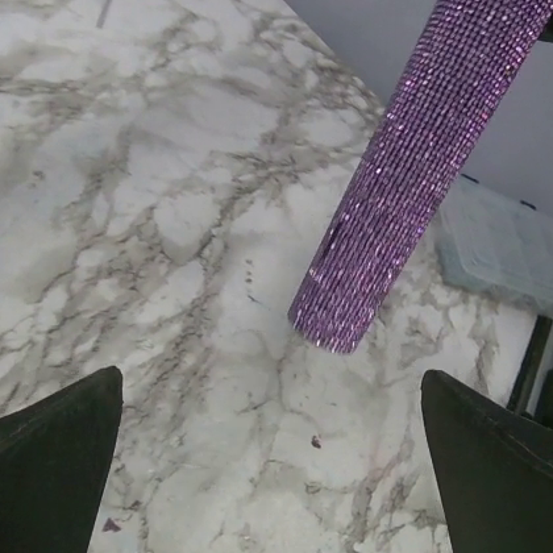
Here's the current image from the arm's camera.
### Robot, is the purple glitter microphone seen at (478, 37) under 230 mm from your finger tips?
yes

